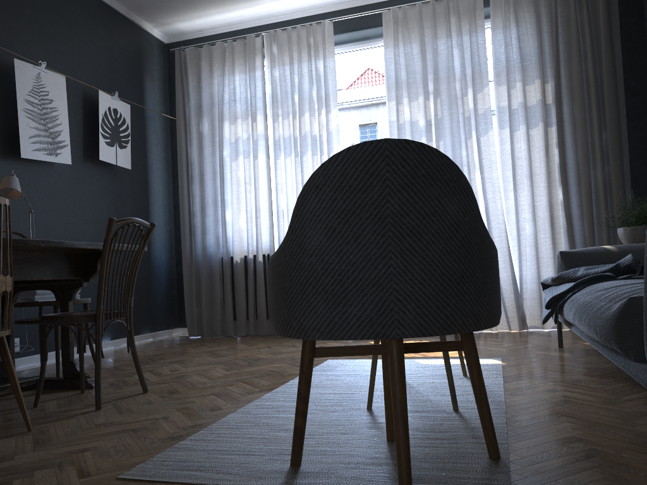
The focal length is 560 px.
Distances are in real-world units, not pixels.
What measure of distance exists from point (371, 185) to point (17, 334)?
10.8 ft

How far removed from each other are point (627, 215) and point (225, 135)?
345cm

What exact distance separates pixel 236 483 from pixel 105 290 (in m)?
1.34

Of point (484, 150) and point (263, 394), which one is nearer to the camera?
point (263, 394)

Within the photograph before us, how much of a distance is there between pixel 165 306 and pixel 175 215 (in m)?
0.92

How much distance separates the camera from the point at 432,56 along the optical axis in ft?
15.4

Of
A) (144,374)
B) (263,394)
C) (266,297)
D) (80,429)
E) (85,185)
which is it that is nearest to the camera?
(80,429)

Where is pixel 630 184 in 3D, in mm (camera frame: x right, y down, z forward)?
(2336, -508, 4267)

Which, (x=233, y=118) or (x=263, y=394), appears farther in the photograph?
(x=233, y=118)

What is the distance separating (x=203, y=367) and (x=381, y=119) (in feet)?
9.67

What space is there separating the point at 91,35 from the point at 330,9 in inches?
82.6

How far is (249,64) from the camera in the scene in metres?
5.17

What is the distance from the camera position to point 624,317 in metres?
1.59

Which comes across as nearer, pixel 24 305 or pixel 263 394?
pixel 263 394

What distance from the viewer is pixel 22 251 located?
2517 mm

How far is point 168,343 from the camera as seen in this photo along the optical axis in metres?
4.84

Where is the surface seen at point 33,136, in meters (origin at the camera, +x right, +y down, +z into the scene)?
(-1.97, -0.79, 3.82)

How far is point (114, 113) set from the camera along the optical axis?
4.63 m

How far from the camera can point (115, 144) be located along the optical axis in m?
4.63

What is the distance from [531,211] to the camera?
4.45m

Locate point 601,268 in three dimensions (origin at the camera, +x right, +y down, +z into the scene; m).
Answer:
(1.37, 0.08, 2.75)

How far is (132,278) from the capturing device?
2617 mm

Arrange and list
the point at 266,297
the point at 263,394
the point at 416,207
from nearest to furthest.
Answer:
the point at 416,207, the point at 263,394, the point at 266,297
